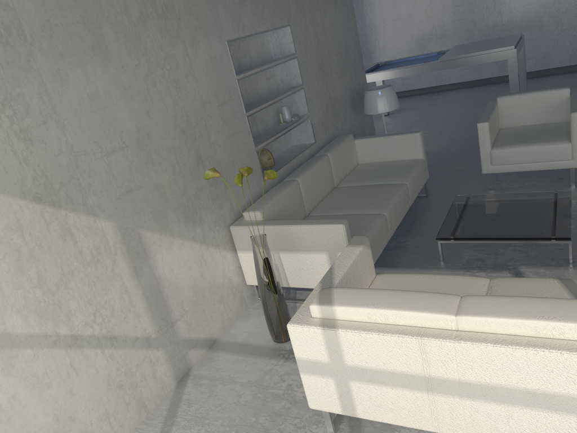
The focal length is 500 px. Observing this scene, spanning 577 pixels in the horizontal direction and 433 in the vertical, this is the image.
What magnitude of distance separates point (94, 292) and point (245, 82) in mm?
2111

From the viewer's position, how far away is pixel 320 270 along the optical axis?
9.89 feet

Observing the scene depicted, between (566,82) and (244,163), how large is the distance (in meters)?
5.92

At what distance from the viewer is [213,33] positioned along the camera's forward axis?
10.4ft

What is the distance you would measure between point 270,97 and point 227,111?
713 mm

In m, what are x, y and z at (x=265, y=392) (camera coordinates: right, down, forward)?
(-0.12, 0.90, 2.55)

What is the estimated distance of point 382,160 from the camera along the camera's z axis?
4.48 m

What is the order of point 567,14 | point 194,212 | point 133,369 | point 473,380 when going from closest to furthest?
point 473,380
point 133,369
point 194,212
point 567,14

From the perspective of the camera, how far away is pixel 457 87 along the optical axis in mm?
8473

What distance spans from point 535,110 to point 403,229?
166 centimetres

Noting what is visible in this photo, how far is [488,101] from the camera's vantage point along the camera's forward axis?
7.20 meters

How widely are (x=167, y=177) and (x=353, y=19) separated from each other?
3301 mm

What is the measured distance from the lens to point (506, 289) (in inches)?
88.5

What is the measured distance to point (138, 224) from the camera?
2583 millimetres

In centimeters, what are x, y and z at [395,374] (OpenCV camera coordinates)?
(40, 58, 185)

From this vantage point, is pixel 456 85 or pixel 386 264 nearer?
pixel 386 264

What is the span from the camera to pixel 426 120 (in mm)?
6986

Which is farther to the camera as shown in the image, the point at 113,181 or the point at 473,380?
the point at 113,181

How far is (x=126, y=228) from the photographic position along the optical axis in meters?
2.52

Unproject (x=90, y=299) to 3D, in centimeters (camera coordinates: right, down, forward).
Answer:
(-92, 38, 232)

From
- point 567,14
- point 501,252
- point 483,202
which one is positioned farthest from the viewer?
point 567,14

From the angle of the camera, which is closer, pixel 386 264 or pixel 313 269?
pixel 313 269

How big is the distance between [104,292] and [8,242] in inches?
20.9
